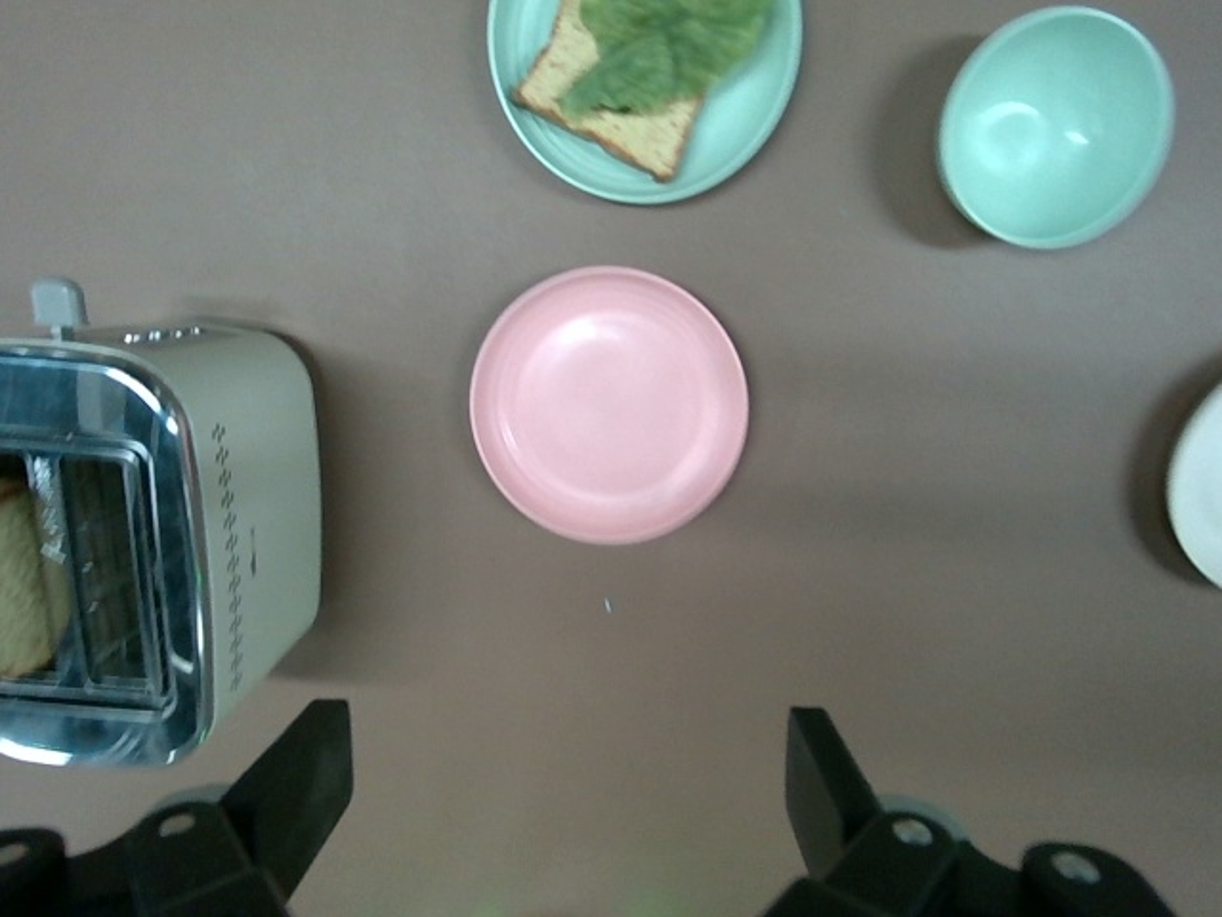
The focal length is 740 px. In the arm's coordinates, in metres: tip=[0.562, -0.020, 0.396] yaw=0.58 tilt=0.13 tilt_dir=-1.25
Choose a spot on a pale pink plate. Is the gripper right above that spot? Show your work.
Pale pink plate: pixel (611, 404)
Spot straight below the gripper: (620, 437)
Gap right in the image ≈ -0.005 m
Gap up in the image ≈ 0.025 m
Image right, in the arm's axes = (cos(yaw), sin(yaw)) = (cos(0.58), sin(0.58)) = (0.836, 0.548)
Image up, in the arm's axes = (-sin(yaw), cos(yaw)) = (-0.548, 0.836)
Move = gap right · image right + gap up · image up = -0.005 · (0.836, 0.548) + 0.025 · (-0.548, 0.836) = (-0.018, 0.018) m
Target = tip + move = (0.562, -0.020) + (-0.018, 0.018) = (0.544, -0.002) m
Length of the move = √((-0.018)² + 0.018²) = 0.025 m
Lined up (within 0.02 m)? 0.025 ≥ 0.02, so no
